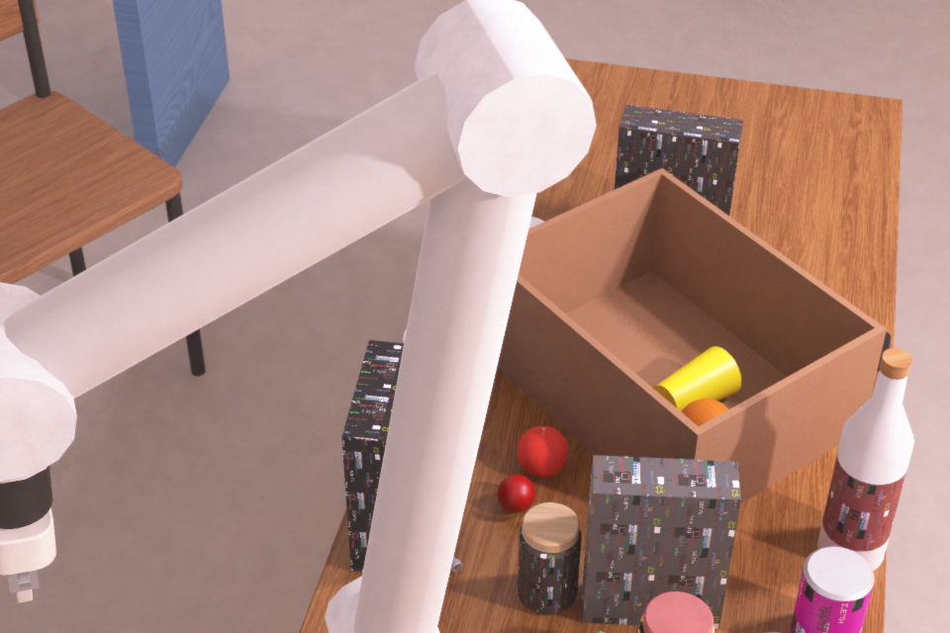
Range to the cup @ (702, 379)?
Roughly 1.98m
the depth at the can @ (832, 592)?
Roughly 1.66m
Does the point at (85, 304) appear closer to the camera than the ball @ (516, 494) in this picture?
Yes
